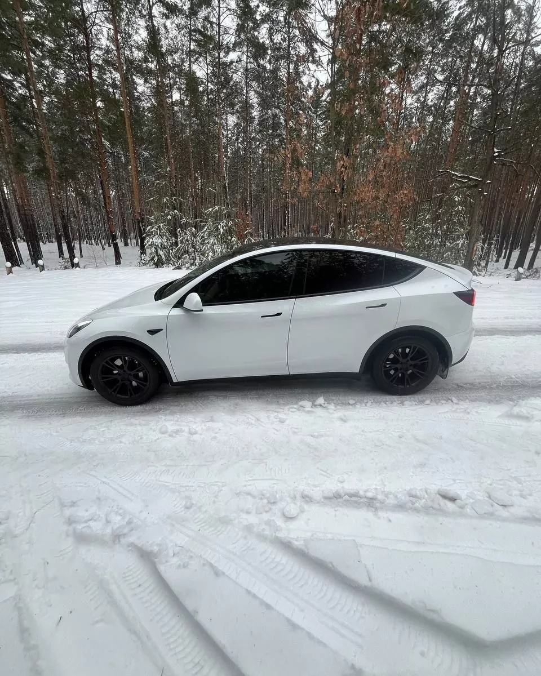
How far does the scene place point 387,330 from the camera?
3062 millimetres

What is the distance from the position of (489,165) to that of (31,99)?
2031cm

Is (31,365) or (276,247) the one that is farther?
(31,365)

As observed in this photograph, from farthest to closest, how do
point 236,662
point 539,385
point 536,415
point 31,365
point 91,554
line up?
point 31,365
point 539,385
point 536,415
point 91,554
point 236,662

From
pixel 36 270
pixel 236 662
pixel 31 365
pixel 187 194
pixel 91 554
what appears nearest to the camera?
pixel 236 662

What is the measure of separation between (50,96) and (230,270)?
20.0 metres

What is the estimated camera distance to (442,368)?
3342 mm

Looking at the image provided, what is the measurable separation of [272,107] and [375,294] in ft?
58.7

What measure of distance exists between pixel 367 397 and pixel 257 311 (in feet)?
4.96

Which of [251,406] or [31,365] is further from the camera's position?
[31,365]

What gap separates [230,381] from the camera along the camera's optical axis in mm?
3170

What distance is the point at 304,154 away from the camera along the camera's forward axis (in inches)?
285

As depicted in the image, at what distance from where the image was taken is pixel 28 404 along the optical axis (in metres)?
3.31

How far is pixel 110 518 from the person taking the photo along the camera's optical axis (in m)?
1.93

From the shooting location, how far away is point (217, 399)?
3.28 metres

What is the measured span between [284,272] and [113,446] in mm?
2247

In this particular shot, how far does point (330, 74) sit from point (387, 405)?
7417mm

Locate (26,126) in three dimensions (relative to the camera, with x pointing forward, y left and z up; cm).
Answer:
(1627, 1330, 1152)

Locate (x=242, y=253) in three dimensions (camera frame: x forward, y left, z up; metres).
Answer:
(3.20, 0.30, 0.91)

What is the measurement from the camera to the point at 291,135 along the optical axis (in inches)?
521

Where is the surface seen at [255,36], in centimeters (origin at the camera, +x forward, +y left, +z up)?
(1434, 72, 1446)

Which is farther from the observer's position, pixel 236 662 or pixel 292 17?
pixel 292 17

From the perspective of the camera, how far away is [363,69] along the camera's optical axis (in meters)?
6.32
